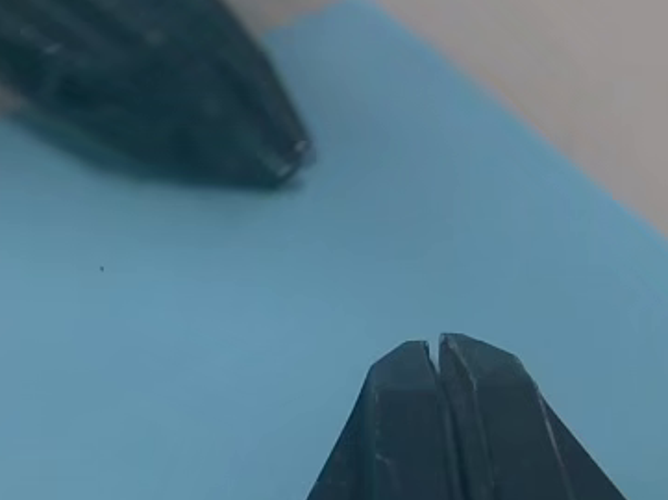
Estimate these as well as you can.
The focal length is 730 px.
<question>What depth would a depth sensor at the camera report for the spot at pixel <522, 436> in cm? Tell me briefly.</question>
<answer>About 7 centimeters from the camera.</answer>
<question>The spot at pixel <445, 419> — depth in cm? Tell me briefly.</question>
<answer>Close to 7 centimeters.</answer>
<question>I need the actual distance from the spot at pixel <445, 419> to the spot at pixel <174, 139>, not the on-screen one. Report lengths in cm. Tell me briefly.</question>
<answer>About 8 centimeters, straight-line.</answer>
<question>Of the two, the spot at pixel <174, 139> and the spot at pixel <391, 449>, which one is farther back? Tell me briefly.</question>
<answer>The spot at pixel <174, 139> is further away.</answer>
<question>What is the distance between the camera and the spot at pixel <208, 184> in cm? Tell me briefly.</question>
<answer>Looks like 13 centimeters.</answer>
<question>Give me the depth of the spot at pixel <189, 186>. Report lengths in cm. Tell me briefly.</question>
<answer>Its depth is about 13 centimeters.</answer>
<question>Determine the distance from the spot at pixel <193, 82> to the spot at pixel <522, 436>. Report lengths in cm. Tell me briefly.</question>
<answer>Around 8 centimeters, point to point.</answer>
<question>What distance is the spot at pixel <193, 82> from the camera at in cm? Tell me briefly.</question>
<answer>It's 12 centimeters away.</answer>
